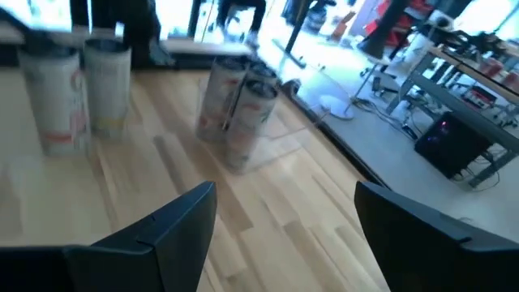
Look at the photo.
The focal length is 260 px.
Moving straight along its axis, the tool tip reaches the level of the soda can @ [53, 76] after twenty-two centimetres.
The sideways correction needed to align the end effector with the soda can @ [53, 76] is twenty-six centimetres left.
